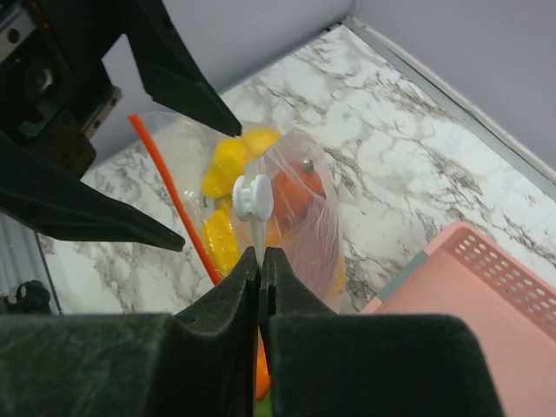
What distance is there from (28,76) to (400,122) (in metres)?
0.537

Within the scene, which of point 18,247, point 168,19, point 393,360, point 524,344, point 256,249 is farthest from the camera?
point 18,247

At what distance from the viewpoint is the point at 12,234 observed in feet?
1.949

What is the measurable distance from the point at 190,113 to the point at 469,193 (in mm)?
445

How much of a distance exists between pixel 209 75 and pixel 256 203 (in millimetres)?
605

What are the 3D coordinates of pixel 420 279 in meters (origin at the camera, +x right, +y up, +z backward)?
(0.195, -0.095, -0.469)

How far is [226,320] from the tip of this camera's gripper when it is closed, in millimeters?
77

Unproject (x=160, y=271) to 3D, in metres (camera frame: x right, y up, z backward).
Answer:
(-0.185, -0.095, -0.529)

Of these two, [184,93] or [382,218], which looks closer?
[184,93]

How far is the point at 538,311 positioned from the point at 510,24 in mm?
371

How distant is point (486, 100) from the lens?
554 millimetres

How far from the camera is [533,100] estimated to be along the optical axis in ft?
1.582

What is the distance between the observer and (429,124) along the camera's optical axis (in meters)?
0.571

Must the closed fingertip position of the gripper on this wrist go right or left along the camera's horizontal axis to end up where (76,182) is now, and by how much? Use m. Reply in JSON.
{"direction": "left", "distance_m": 0.089}

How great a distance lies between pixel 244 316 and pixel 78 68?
173 millimetres

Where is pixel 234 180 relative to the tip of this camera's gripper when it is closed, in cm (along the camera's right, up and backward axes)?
(-5.4, 5.8, -31.2)

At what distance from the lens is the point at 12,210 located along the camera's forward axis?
0.166 metres

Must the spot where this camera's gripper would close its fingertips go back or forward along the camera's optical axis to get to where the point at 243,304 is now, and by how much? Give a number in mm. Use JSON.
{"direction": "back", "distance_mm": 62}

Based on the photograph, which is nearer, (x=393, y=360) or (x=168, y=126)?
(x=393, y=360)

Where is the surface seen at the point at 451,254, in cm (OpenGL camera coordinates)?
(24.1, -6.2, -47.7)

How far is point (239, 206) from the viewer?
0.123m

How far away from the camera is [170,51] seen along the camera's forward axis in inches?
7.69

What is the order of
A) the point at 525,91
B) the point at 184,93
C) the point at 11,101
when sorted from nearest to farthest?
the point at 11,101 → the point at 184,93 → the point at 525,91

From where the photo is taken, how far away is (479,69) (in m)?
0.531

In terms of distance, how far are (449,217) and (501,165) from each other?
12.5cm

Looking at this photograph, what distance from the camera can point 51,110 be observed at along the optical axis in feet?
0.572

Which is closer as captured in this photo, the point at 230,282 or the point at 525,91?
the point at 230,282
